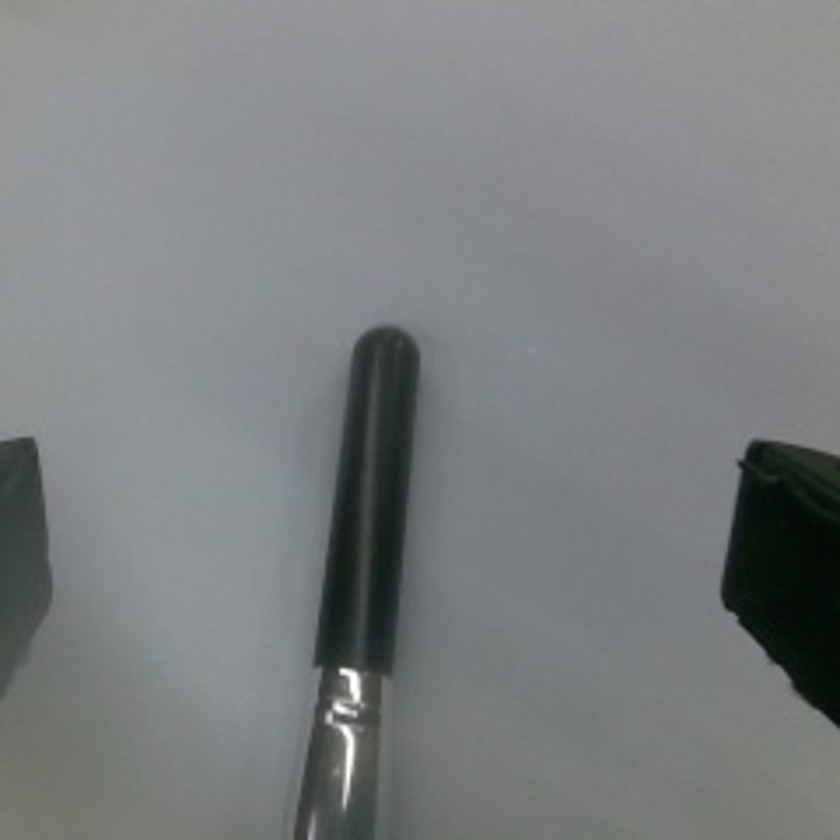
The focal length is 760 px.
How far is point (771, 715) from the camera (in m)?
0.158
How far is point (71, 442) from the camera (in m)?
0.191
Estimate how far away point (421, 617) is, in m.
0.171
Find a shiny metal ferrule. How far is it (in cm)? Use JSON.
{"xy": [341, 796], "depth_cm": 14.7}
